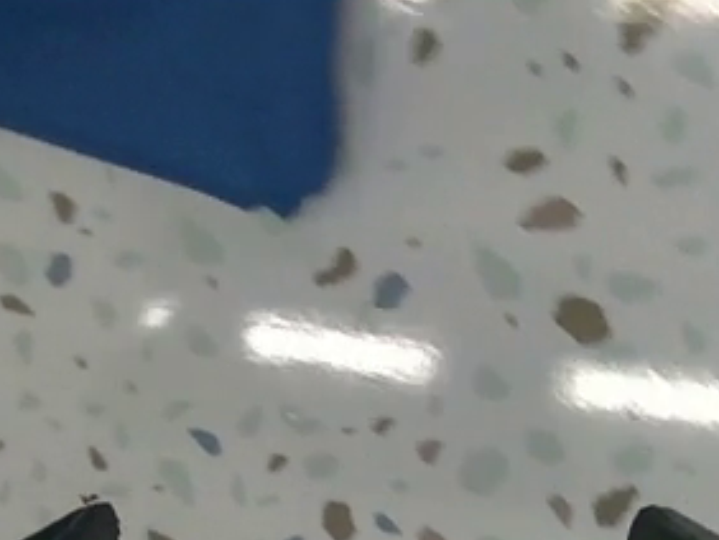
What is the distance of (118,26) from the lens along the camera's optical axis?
348mm

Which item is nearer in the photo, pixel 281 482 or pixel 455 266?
pixel 455 266

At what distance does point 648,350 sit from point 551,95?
93 millimetres

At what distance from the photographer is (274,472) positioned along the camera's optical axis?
406 millimetres

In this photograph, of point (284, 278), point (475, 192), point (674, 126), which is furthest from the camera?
point (284, 278)

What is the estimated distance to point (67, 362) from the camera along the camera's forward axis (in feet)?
1.417

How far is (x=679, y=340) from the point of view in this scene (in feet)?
1.119

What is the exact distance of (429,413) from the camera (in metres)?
0.377

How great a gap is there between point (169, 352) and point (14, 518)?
126 millimetres

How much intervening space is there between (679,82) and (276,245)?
0.154 m

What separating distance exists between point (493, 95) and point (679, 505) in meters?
0.159

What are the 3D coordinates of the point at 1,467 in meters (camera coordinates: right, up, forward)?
(-0.165, -0.091, 0.456)

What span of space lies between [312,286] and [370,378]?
0.135 ft

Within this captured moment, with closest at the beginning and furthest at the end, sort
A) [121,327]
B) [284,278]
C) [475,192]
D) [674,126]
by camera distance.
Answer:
[674,126] < [475,192] < [284,278] < [121,327]

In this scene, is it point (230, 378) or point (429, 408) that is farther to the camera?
point (230, 378)

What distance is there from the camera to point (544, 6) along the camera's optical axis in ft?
1.111

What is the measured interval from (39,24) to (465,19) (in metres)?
0.145

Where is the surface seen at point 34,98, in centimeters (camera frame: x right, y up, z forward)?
(-11.5, 6.0, 36.9)

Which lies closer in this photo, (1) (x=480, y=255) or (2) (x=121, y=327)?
(1) (x=480, y=255)

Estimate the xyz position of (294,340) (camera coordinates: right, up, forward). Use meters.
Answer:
(-0.025, -0.028, 0.392)

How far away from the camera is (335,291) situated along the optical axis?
1.249ft

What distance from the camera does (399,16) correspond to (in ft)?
1.162

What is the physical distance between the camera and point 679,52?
12.85 inches
